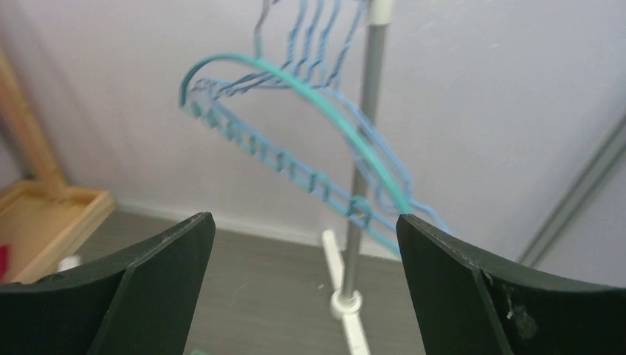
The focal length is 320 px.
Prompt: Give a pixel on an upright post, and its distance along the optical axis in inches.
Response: <367, 111>, 14 inches

